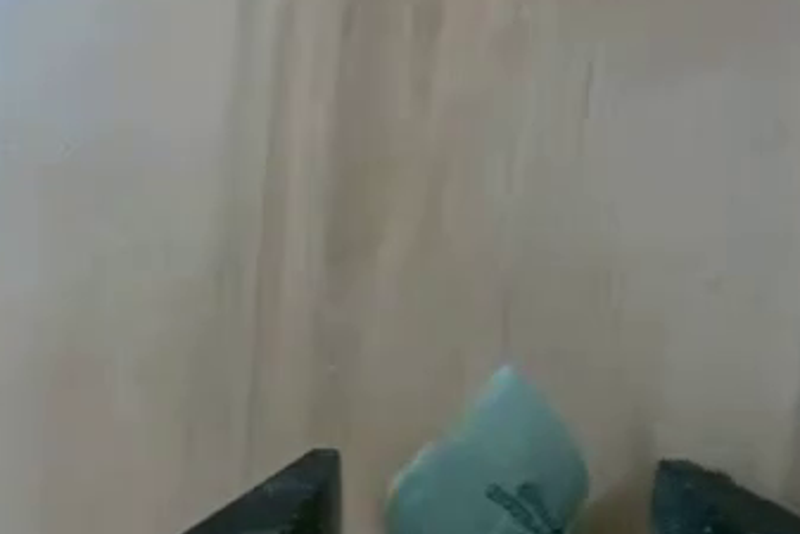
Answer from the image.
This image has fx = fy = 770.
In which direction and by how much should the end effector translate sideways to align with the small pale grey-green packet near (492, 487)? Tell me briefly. Roughly 0.4 centimeters left.
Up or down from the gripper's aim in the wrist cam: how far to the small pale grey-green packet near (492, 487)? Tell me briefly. Should be 0.6 centimeters up.
